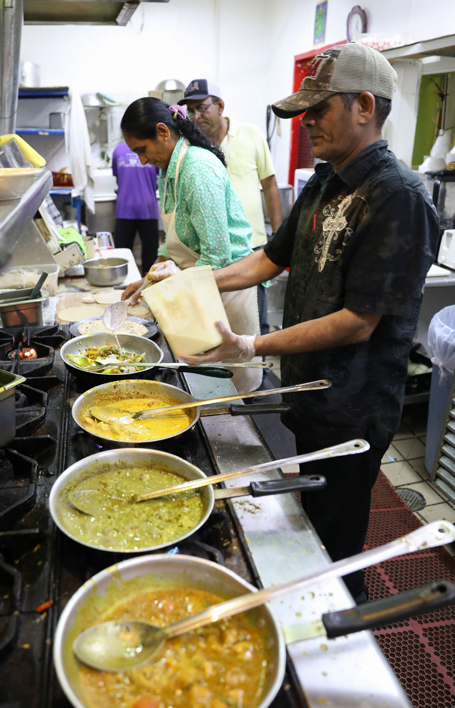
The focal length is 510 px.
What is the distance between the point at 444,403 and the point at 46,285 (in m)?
2.37

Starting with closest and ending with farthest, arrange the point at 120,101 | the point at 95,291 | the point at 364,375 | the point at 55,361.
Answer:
the point at 364,375 → the point at 55,361 → the point at 95,291 → the point at 120,101

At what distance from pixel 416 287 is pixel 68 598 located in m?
1.13

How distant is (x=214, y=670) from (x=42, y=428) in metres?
0.90

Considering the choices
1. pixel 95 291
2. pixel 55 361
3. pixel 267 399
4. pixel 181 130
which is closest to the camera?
pixel 55 361

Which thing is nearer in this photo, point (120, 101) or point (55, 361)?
point (55, 361)

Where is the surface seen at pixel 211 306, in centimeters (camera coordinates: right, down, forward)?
(-5, -14, 154)

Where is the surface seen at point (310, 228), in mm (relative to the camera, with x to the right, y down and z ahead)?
(271, -410, 1678)

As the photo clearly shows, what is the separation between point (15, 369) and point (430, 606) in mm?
1464

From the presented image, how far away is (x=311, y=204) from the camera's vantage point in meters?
1.72

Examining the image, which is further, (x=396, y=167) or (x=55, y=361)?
(x=55, y=361)

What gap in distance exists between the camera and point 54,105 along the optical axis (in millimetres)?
6848

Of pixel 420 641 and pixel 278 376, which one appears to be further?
pixel 278 376

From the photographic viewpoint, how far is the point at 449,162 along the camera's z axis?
358 cm

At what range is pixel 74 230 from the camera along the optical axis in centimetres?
369

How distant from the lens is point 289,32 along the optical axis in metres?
6.70

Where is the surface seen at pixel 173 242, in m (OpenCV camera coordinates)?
(-0.28, -0.58, 2.66)

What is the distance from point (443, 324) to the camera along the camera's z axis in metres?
2.82

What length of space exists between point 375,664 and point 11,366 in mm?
1444

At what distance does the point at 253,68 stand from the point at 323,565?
7903 millimetres

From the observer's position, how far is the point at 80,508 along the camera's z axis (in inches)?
43.9

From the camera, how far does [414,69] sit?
386cm

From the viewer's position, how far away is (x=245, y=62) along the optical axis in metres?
7.43
